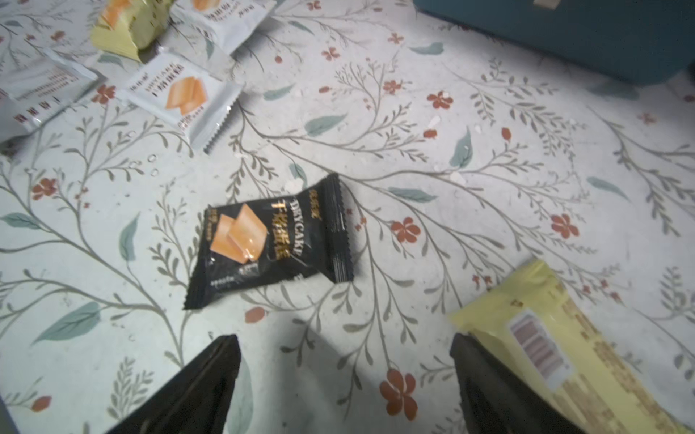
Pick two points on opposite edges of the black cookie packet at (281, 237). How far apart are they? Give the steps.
True size ~ 8.0 cm
Endpoints: (198, 253), (346, 226)
Size in pixels = sqrt((346 - 198)**2 + (253 - 226)**2) = 150 px
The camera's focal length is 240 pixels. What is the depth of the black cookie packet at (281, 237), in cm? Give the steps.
Depth = focal length * true size / size in pixels = 240 * 8.0 / 150 = 12.8 cm
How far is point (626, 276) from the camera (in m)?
0.127
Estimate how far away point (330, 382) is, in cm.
11.6
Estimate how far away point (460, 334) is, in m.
0.095
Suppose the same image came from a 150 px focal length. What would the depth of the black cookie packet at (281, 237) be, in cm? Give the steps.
Depth = focal length * true size / size in pixels = 150 * 8.0 / 150 = 8.0 cm
